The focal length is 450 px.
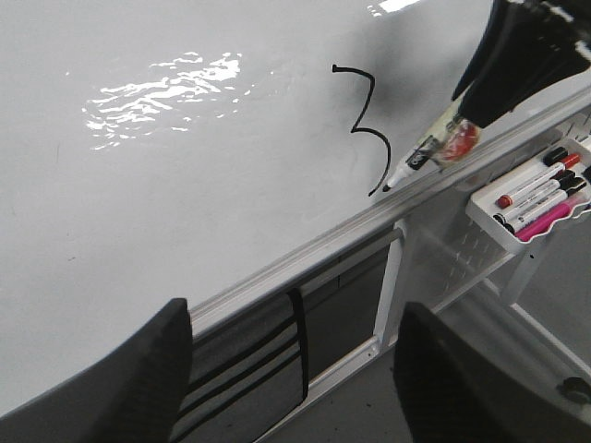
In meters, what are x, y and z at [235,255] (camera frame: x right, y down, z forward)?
(-0.042, 0.036, 0.314)

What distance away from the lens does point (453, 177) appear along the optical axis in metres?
0.390

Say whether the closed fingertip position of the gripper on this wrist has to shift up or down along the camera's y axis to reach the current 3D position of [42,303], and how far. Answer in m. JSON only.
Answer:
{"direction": "down", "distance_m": 0.024}

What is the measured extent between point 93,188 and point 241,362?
245mm

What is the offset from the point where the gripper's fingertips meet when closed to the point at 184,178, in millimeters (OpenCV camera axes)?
(-71, -49, 175)

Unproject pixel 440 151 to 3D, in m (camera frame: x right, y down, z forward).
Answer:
(0.098, -0.035, 0.308)

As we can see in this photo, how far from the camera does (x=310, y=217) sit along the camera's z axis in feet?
1.108

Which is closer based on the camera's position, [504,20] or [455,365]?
[455,365]

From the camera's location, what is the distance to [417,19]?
1.156 ft

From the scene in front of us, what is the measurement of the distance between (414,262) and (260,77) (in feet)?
1.165

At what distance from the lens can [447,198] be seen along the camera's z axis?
51.2 cm

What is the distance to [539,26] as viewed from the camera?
24.8cm

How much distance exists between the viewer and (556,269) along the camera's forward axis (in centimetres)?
128.5

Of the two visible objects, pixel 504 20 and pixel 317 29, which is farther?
pixel 317 29

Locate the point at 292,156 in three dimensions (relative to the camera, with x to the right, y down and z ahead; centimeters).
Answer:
(-0.3, -3.3, 32.4)

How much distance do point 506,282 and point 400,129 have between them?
2.946 ft

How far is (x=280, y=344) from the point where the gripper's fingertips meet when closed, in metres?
0.367

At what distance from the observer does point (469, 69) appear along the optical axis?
0.987 ft

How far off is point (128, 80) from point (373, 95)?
6.90 inches

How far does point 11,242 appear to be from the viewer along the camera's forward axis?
254mm

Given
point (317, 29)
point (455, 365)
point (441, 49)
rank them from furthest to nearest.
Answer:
point (441, 49)
point (317, 29)
point (455, 365)

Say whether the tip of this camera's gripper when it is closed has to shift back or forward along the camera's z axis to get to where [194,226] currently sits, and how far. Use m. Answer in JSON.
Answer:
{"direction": "forward", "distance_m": 0.182}

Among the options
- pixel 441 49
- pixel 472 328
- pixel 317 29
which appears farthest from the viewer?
pixel 472 328

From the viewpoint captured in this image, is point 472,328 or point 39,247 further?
point 472,328

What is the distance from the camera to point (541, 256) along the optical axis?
3.136 ft

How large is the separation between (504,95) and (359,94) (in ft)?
0.335

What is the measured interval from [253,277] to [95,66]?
0.167 m
